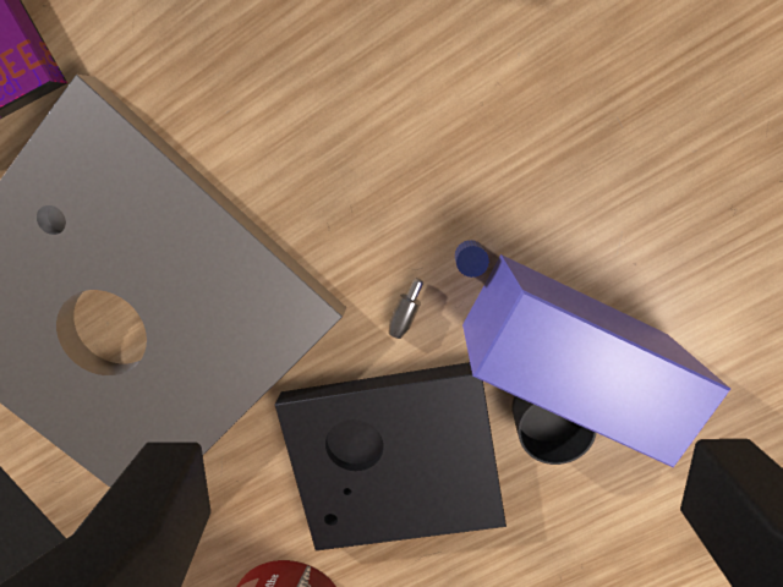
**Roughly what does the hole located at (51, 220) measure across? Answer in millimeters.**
14

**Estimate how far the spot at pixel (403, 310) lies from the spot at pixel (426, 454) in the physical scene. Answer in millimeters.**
80

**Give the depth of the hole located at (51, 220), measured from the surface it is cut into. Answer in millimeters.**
8

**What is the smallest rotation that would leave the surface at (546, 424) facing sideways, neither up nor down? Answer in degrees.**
90

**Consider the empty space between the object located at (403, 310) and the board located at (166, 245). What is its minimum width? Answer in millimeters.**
23

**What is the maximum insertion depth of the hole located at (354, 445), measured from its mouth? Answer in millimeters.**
6

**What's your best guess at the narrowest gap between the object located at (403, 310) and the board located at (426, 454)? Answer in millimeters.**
22

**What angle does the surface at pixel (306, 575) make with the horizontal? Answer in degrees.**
79

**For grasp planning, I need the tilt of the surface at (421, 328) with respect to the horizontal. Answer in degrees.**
0

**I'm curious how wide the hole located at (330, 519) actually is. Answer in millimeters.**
8

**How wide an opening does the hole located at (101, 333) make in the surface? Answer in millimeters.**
46

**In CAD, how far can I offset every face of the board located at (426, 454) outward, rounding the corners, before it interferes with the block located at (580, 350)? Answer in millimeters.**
14

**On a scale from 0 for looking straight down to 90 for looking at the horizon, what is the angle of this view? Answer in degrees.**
17

